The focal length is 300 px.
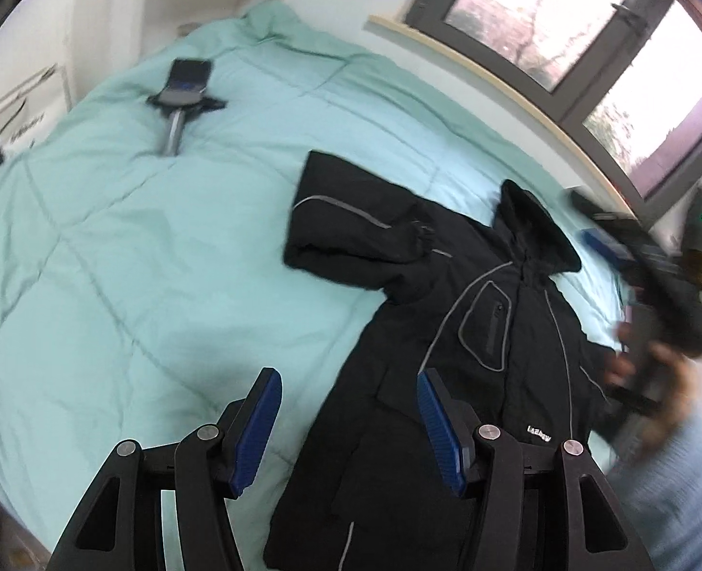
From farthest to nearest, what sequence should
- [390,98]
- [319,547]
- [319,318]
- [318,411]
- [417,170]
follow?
[390,98] > [417,170] > [319,318] > [318,411] > [319,547]

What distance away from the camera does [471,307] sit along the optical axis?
438mm

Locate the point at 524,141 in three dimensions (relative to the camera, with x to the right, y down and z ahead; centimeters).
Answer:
(54.7, -46.0, 73.7)

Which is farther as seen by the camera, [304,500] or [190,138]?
[190,138]

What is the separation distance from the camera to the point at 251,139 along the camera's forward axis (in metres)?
0.463

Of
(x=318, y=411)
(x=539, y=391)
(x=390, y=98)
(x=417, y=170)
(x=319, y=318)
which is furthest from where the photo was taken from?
(x=390, y=98)

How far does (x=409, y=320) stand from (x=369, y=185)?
0.742 feet

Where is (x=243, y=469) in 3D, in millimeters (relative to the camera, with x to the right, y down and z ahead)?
(-30, 51, 67)

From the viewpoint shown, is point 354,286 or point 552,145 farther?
point 552,145

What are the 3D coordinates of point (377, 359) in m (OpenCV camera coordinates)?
(0.031, 0.085, 0.334)

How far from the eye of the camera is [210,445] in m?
0.066

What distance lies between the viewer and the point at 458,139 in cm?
72.7

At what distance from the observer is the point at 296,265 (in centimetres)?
36.6

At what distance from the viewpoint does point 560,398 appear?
42.0 centimetres

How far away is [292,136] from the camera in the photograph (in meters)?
0.501

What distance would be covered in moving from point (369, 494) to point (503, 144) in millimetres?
936

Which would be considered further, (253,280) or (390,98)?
(390,98)

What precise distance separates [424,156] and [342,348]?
0.498 metres

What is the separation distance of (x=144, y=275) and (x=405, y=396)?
339 mm

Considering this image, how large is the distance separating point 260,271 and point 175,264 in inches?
4.26

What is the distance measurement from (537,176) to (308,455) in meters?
0.945

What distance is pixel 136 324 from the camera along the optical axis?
25.9cm

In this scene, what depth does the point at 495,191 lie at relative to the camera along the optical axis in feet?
2.268
